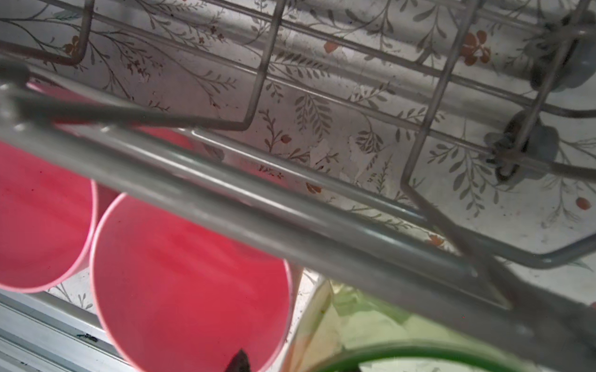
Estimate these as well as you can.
Order the end pink cup located at (191, 297) and point (555, 287) by distance to the camera: which is closest?
The end pink cup located at (191, 297).
For point (446, 188) and point (28, 308), whose distance to the camera is larger?
Point (28, 308).
How far away from the viewer does point (84, 326) sit? In cm, please.
25.0 cm.
